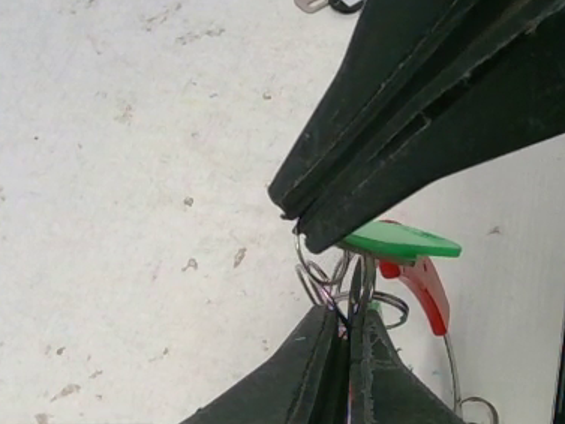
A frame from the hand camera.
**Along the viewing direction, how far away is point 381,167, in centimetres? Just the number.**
10.9

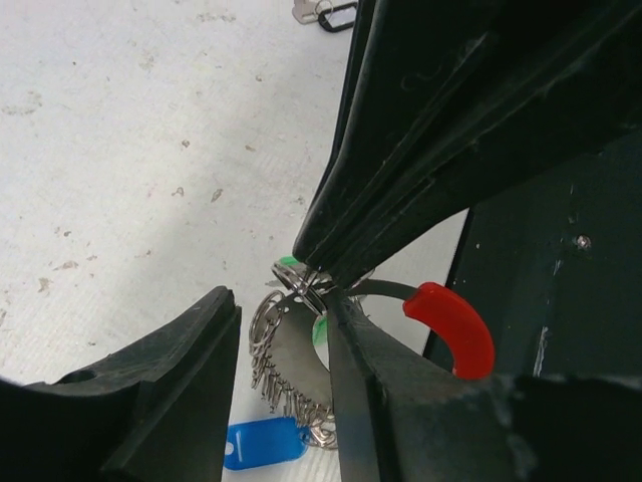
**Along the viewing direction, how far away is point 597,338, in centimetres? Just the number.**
28.3

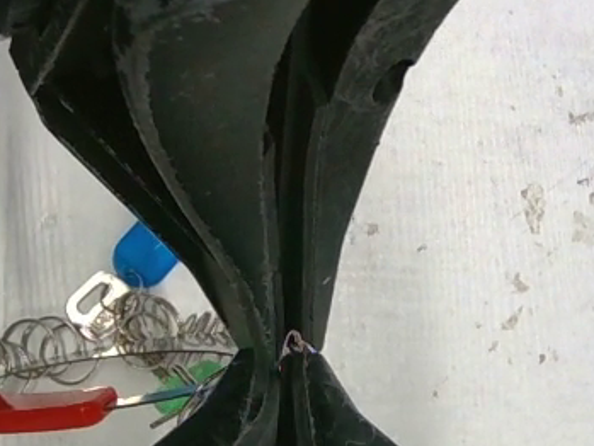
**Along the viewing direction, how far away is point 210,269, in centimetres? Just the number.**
15.7

